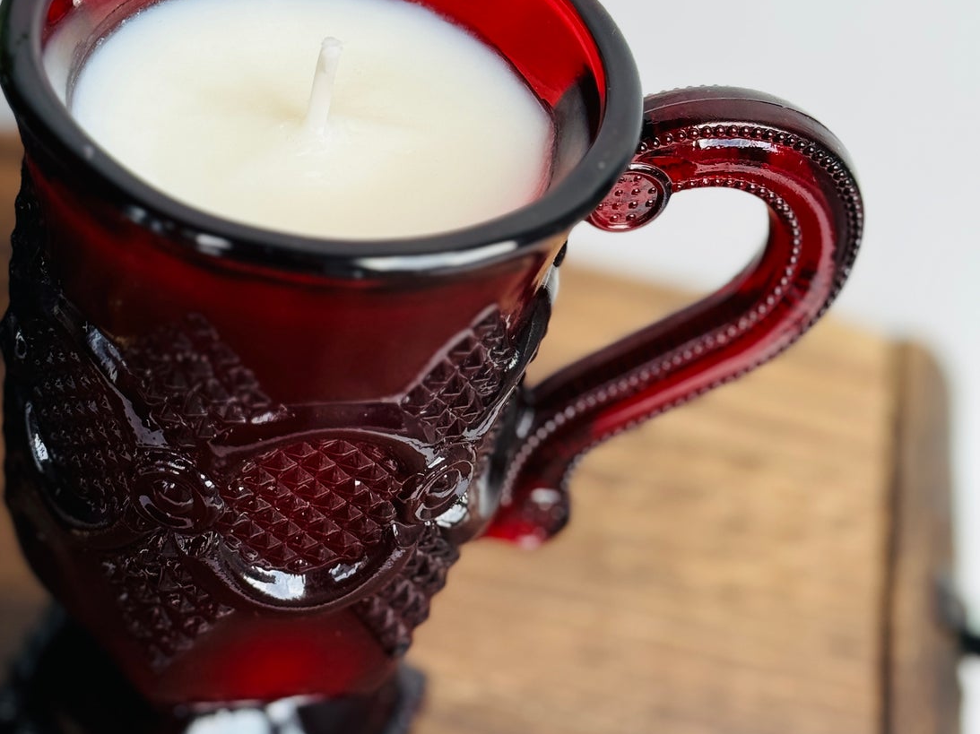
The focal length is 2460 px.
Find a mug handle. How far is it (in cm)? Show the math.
Pixel: (715, 320)
Opposite edges: (510, 538), (811, 120)
Size in pixels = sqrt((811 - 510)^2 + (538 - 120)^2) = 515 px
Real size: about 7.3 cm
Depth = focal length * real size / size in pixels = 2460 * 7.3 / 515 = 34.9 cm
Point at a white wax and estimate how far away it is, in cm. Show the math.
Pixel: (303, 137)
Opposite edges: (79, 75), (549, 148)
Size in pixels = sqrt((549 - 79)^2 + (148 - 75)^2) = 476 px
Real size: about 6.3 cm
Depth = focal length * real size / size in pixels = 2460 * 6.3 / 476 = 32.6 cm
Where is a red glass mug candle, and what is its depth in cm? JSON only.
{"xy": [320, 379], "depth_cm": 30.9}
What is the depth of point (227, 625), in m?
0.340
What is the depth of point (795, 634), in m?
0.433
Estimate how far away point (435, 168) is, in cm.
32.4
